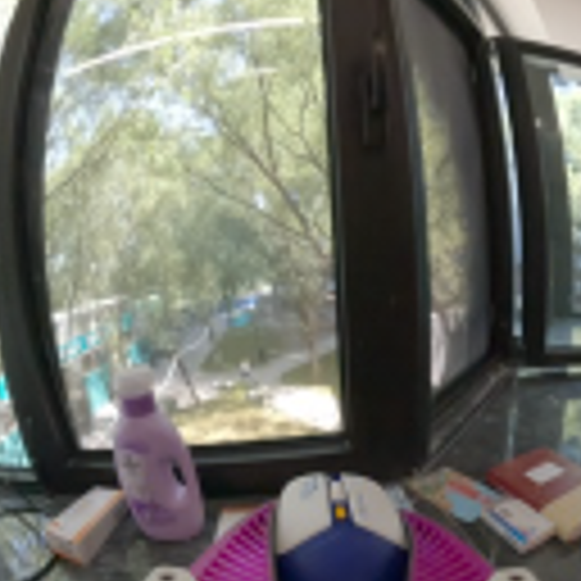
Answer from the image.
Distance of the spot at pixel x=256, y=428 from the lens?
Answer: 67.8 centimeters
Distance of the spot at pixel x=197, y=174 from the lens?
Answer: 64.4 centimeters
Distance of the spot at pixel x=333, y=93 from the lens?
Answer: 54.4 centimeters
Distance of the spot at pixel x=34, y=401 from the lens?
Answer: 60.2 centimeters
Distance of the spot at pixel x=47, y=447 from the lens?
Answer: 61.2 centimeters
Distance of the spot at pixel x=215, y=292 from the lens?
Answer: 65.9 centimeters
